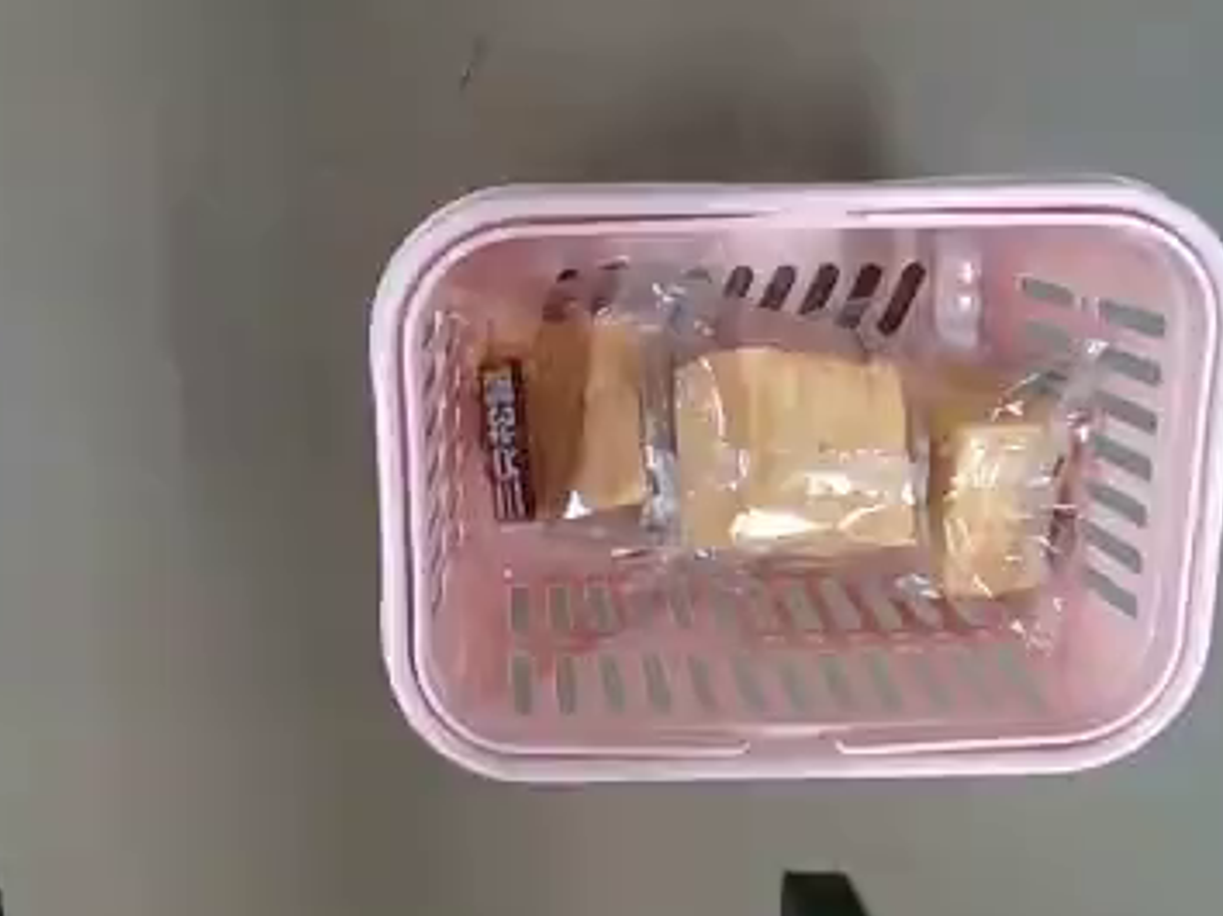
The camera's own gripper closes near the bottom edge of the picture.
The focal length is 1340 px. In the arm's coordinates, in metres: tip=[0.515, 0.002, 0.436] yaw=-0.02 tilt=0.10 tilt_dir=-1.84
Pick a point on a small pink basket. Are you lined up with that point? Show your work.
Small pink basket: pixel (547, 668)
Spot straight below the gripper: (482, 351)
Offset right in the picture: about 0.025 m
Offset up in the picture: about -0.117 m
Picture right, in the arm's axes = (cos(yaw), sin(yaw)) = (cos(-0.02), sin(-0.02)) = (1.000, -0.020)
Picture up, in the arm's axes = (-sin(yaw), cos(yaw)) = (0.020, 1.000)
Move = offset right * picture right + offset up * picture up = 0.025 * (1.000, -0.020) + (-0.117) * (0.020, 1.000) = (0.023, -0.118) m
Goal = tip + move = (0.515, 0.002) + (0.023, -0.118) = (0.538, -0.116) m
Distance to move = sqrt(0.023^2 + (-0.118)^2) = 0.120 m
Lined up (within 0.02 m)? 0.120 >= 0.02, so no
